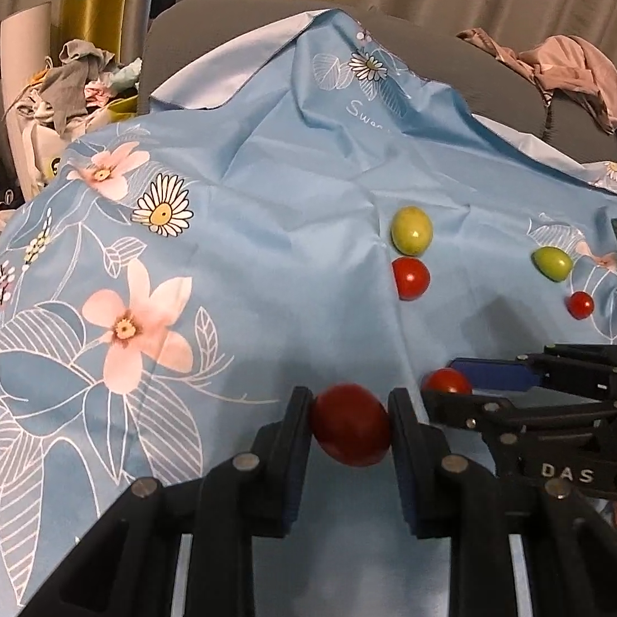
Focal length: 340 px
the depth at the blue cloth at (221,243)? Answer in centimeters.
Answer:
23.6cm
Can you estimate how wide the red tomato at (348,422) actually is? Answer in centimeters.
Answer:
2.5cm
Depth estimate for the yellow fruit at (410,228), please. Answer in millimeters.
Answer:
270mm
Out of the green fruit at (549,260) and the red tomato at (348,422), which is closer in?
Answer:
the red tomato
